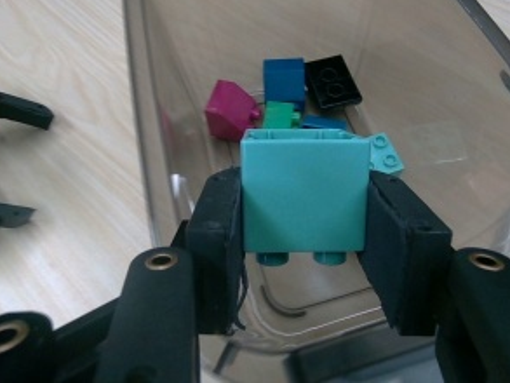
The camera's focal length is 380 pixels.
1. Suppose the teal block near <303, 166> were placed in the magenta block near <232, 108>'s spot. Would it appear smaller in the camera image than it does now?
Yes
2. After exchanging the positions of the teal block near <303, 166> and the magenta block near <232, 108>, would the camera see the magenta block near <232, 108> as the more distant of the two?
No
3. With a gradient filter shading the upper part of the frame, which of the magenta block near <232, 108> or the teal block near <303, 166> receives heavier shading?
The magenta block
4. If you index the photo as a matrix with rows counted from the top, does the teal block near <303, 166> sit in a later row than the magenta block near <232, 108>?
Yes
